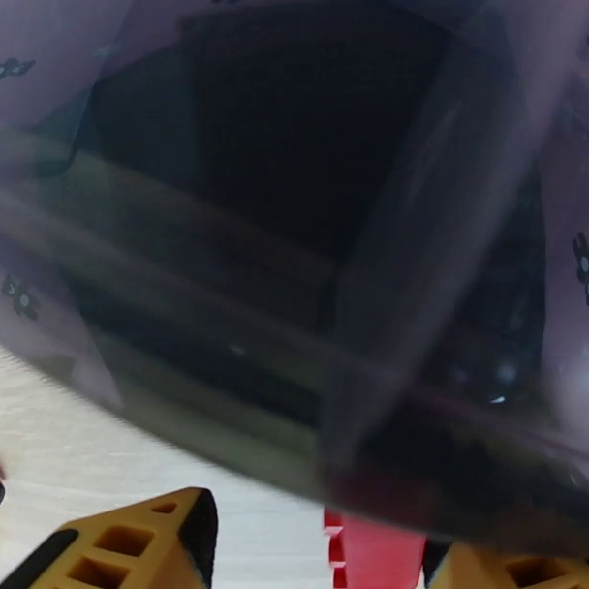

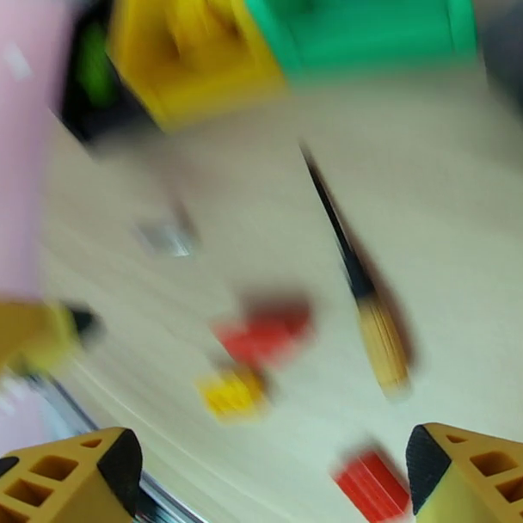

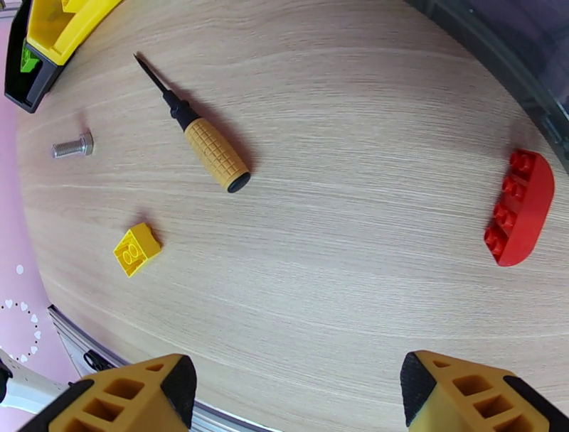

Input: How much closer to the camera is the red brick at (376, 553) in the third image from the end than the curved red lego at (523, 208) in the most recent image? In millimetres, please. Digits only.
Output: 36
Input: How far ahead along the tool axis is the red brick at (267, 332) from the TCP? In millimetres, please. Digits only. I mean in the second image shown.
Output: 131
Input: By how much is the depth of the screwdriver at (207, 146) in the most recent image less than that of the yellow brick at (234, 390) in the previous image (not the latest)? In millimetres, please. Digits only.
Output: 86
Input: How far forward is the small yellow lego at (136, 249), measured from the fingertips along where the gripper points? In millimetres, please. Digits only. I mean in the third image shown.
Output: 146
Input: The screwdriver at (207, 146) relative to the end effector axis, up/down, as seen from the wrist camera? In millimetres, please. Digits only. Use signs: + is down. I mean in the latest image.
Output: -45
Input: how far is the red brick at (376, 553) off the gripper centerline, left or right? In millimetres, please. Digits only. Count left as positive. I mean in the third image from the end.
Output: -13
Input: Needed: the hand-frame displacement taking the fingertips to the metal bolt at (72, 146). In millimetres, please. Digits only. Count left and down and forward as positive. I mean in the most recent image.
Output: 229, -49, 184
